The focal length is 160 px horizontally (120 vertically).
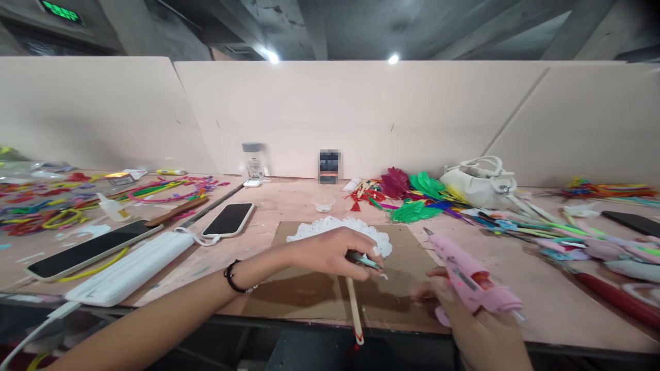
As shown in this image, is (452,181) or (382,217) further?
(452,181)

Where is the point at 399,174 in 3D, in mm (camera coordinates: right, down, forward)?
(292, -69, 639)

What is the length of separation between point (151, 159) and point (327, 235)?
3.151 ft

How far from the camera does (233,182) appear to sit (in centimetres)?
66.8

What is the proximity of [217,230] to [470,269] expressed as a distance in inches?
17.49

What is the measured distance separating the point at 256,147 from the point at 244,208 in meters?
0.318

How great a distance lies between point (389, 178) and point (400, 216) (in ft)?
0.812

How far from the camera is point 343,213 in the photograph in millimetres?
470

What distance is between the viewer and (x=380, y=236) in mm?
366

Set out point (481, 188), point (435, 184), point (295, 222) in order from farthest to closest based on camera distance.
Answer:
point (435, 184), point (481, 188), point (295, 222)

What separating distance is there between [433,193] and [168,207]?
0.827m

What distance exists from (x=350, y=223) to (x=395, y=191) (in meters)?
0.274

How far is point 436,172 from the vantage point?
0.675m

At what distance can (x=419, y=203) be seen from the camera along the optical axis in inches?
19.38

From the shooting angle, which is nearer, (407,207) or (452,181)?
(407,207)

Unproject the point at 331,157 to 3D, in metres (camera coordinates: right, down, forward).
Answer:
(0.026, -0.156, 0.645)

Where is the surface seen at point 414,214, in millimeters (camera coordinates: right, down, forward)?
(252, 101, 460)

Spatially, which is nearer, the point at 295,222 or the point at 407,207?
the point at 295,222

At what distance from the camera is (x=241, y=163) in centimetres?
67.5

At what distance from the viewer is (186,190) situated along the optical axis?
1.875 feet

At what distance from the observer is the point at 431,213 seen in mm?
472

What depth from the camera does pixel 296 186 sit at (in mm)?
645

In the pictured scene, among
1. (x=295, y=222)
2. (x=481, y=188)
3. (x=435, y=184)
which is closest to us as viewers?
(x=295, y=222)
